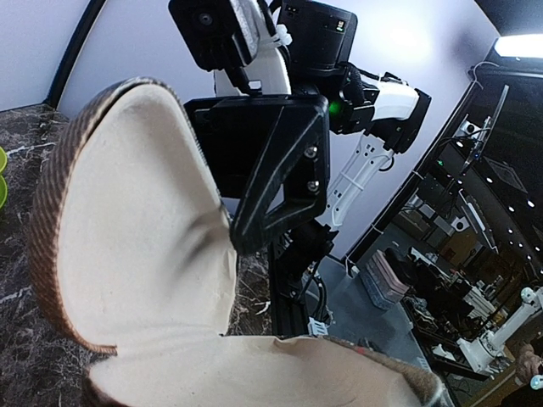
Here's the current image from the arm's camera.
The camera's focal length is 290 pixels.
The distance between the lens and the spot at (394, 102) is 36cm.
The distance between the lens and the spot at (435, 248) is 443cm.
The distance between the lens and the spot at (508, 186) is 436cm.
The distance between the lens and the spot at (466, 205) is 62cm.
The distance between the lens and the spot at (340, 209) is 54cm.
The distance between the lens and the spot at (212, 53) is 14cm.
